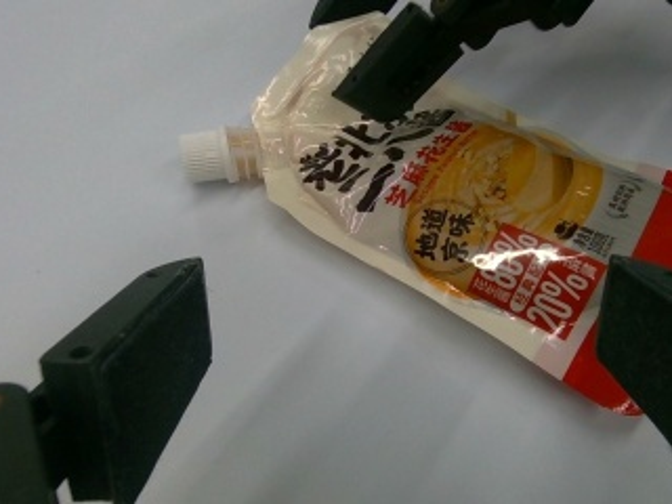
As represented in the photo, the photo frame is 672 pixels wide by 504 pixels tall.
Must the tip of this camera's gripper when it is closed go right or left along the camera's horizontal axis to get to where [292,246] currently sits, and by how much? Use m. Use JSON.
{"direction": "left", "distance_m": 0.028}

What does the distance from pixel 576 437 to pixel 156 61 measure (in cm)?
21.8

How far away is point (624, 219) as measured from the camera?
129 millimetres

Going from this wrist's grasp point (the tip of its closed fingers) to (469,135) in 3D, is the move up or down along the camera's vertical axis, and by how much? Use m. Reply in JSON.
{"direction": "up", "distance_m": 0.048}

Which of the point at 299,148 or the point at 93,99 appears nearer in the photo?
the point at 299,148

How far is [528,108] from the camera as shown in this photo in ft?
0.600

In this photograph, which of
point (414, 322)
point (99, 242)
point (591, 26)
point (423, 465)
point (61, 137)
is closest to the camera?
point (423, 465)

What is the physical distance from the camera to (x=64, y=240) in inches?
6.27

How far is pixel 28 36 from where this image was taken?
0.223 meters

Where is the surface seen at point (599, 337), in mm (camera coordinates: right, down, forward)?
(53, 17, 90)

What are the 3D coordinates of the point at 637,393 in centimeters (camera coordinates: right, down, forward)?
(5.4, 2.6, 7.9)

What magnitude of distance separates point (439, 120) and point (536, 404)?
10.0 cm

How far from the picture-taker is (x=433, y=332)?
0.135m

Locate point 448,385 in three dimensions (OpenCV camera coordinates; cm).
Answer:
(3.2, 3.7, 12.6)

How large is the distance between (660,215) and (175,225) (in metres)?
0.154

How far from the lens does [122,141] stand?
183mm

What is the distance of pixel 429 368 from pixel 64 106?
183 mm

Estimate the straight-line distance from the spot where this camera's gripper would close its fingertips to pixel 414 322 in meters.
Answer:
0.029

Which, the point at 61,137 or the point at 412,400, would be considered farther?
the point at 61,137

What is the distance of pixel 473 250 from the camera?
0.431 ft

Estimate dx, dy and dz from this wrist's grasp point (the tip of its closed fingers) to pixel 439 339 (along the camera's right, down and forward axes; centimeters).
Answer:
(1.7, 1.8, 2.1)

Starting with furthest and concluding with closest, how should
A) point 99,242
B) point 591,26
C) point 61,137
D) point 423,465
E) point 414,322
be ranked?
point 591,26 → point 61,137 → point 99,242 → point 414,322 → point 423,465

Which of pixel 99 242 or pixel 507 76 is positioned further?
pixel 507 76

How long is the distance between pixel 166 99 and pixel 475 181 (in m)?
0.134

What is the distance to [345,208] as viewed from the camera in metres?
0.151

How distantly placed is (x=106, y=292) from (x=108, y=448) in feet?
0.318

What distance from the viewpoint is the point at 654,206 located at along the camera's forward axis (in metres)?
0.130
